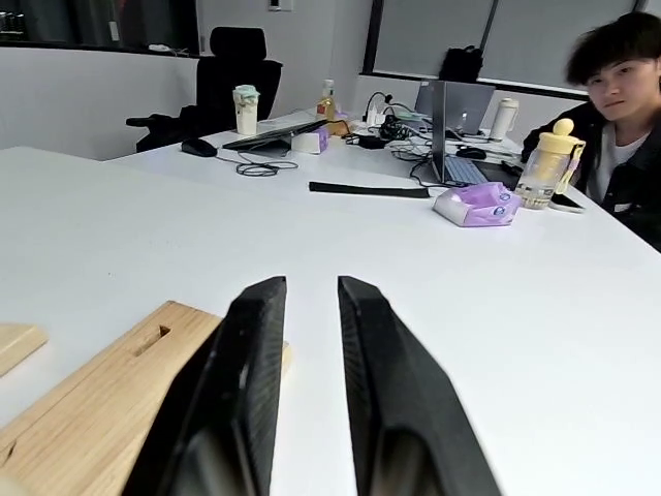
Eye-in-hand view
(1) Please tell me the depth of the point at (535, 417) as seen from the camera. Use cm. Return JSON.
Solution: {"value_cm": 26.1}
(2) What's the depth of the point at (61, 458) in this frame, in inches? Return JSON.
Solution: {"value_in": 7.2}
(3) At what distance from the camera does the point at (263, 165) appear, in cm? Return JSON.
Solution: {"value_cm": 80.0}
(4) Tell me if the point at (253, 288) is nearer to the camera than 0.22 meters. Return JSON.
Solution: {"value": true}
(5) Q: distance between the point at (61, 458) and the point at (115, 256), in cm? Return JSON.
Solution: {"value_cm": 27.9}
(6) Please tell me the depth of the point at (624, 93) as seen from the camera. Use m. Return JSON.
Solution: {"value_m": 0.778}
